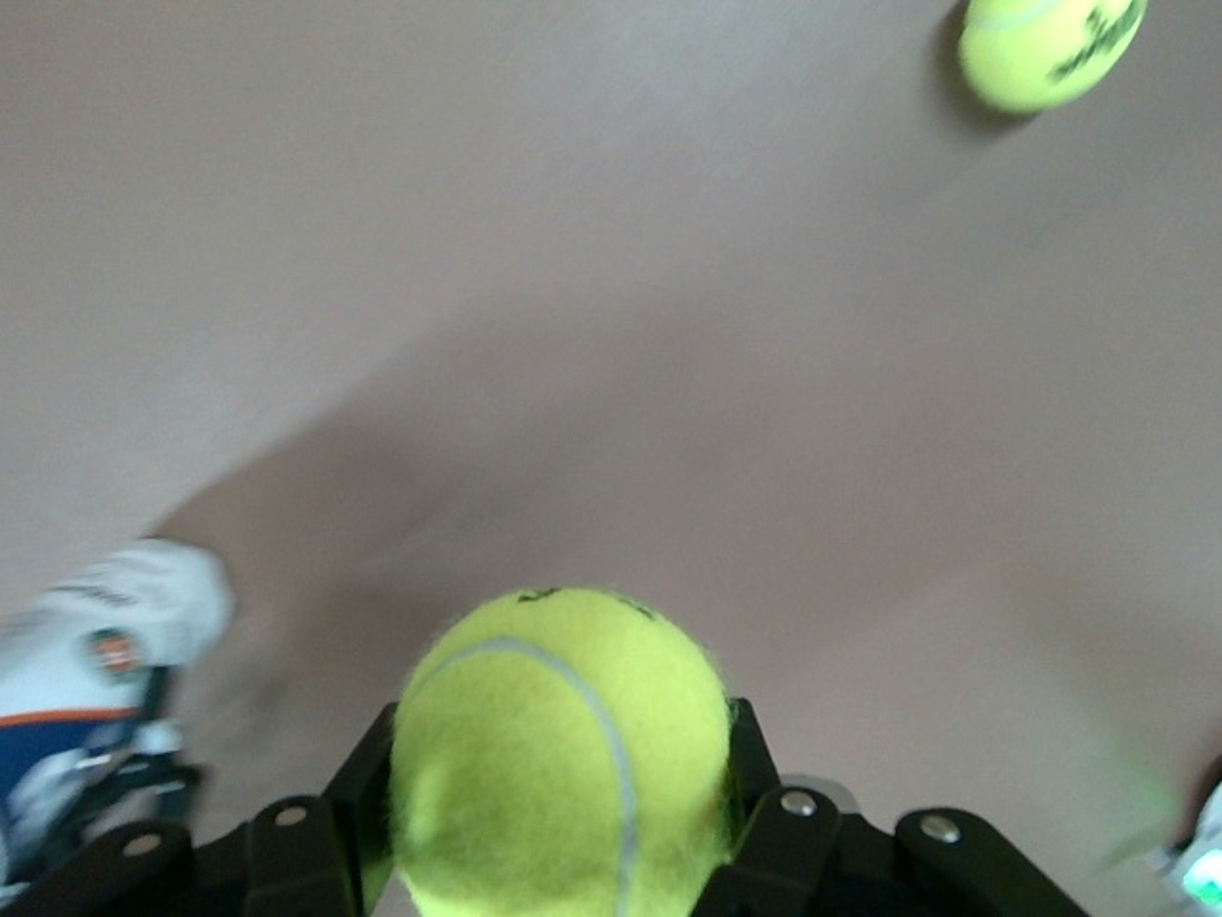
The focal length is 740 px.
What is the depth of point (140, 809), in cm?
33.3
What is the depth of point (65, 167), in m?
0.363
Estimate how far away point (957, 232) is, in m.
0.380
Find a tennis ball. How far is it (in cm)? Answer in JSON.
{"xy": [562, 746], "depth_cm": 11.5}
